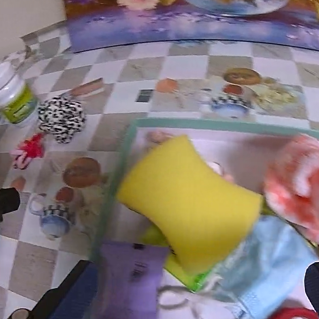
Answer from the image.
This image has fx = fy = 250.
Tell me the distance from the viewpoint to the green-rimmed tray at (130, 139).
roughly 26.4 cm
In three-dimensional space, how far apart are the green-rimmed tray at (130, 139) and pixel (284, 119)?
roughly 18.1 cm
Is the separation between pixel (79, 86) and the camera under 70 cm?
yes
